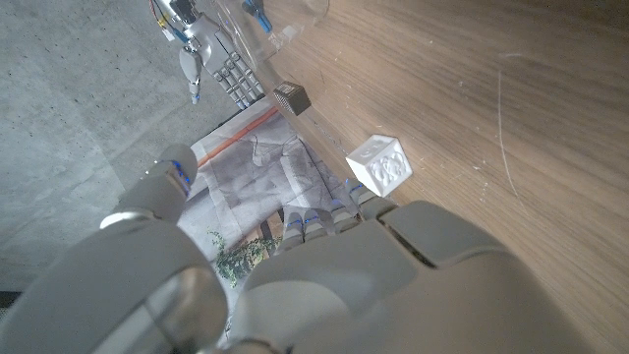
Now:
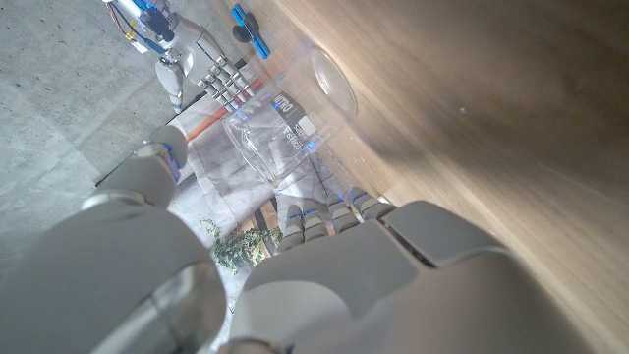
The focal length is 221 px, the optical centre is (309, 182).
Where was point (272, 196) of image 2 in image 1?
[280, 207]
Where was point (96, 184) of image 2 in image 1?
[119, 201]
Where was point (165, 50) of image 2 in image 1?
[188, 39]
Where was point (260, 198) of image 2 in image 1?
[268, 209]
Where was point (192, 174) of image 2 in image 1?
[205, 188]
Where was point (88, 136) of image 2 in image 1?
[122, 152]
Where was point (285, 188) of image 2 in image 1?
[293, 199]
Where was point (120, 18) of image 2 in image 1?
[157, 9]
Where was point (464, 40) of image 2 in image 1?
out of view
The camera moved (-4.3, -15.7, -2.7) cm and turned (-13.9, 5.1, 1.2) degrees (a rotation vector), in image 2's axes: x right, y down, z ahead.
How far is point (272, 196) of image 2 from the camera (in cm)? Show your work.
In image 1: (280, 207)
Lens distortion: small
Without the rotation = (280, 207) rotated by (13.9, -5.1, -1.2) degrees = (260, 154)
Disparity in y = 154 − 196 = -42 px
Pixels from centre = 154 − 182 = -28 px
Depth = (focal length × move down − pixels from centre × move ahead) ÷ disparity = (221 × (-15.7) − (-28) × (-2.7)) ÷ (-42) = (-3469.7 − 75.6) ÷ (-42) = -3545.3 ÷ (-42) = 84.4 cm
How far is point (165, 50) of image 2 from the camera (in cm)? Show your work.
In image 1: (188, 39)
Lens distortion: small, but non-square pixels can throw off triangulation
Depth ≈ 38.6 cm
